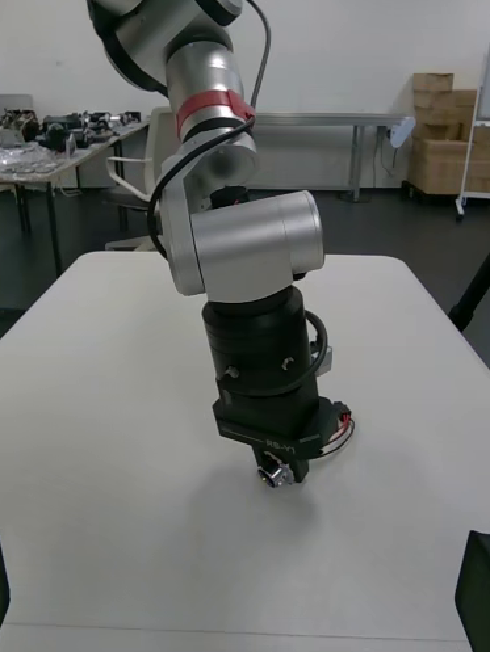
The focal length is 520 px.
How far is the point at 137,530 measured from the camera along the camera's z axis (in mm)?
467

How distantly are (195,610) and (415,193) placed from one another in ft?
17.521

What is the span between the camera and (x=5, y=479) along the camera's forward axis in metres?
0.521

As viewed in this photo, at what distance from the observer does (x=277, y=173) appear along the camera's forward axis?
5175 millimetres

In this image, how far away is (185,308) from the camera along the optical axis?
3.007ft

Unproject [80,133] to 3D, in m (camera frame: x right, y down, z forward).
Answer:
(-0.994, -1.172, 3.043)

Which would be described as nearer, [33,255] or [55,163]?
[55,163]

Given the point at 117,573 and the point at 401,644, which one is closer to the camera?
the point at 401,644

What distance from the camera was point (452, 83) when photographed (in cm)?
468.7

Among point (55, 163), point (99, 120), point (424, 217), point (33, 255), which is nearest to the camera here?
point (55, 163)

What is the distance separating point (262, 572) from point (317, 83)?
512.4 centimetres

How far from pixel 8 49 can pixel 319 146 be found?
10.368 feet

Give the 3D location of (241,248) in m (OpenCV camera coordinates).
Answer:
(-0.003, -0.059, 0.389)

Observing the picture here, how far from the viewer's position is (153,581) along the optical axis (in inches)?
16.57

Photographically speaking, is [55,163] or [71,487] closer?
[71,487]

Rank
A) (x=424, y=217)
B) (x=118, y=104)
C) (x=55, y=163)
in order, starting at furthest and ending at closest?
(x=118, y=104) → (x=424, y=217) → (x=55, y=163)

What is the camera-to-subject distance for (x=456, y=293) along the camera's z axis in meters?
3.019

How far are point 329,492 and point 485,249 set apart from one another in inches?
146.15

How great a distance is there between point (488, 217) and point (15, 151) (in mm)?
3919

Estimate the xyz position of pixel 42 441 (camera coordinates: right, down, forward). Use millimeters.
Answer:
(-225, 128, 578)

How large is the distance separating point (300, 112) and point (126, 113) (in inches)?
66.03

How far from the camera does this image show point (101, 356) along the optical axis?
0.754 m

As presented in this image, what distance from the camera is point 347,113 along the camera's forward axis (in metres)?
4.844
